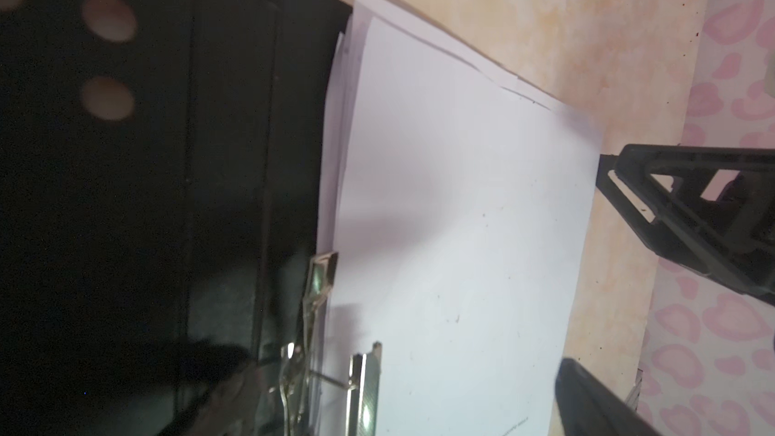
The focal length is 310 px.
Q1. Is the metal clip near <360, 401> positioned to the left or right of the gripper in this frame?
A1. left

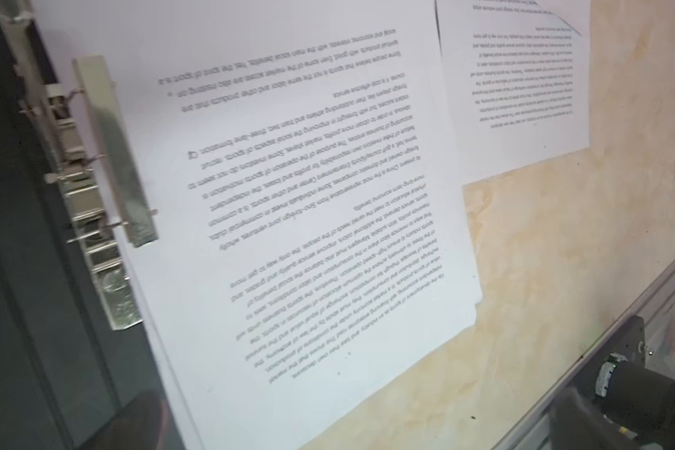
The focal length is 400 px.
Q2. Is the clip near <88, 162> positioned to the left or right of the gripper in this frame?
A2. left

